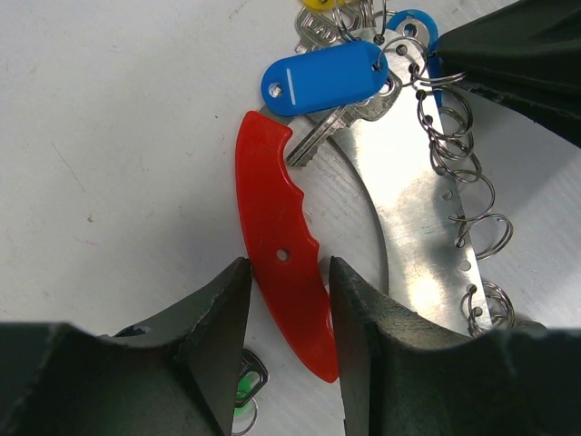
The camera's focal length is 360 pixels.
Q: In the real world, how wide is the blue key at <341, 74> in cm?
A: Close to 2.2cm.
Q: Measure the blue key at <341, 74> for me, longest side. Measure in cm.
A: I'd put the blue key at <341, 74> at 5.1cm.
